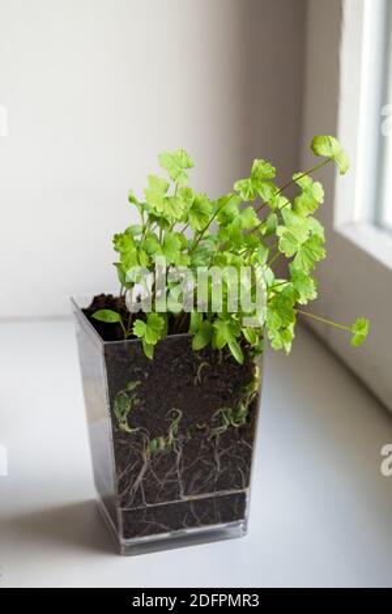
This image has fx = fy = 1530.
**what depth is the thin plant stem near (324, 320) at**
Around 33.4 in.

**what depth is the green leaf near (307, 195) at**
Around 33.1 in.

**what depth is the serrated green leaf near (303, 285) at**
Around 33.1 in.

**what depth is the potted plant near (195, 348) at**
Around 33.2 in.

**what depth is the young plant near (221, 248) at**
Around 34.8 in.

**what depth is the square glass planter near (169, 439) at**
Around 34.2 in.

